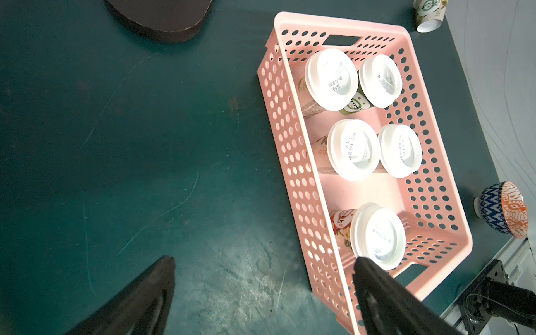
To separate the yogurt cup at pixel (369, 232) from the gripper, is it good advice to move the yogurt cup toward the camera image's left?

no

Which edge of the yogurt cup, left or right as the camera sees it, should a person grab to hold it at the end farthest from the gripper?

right

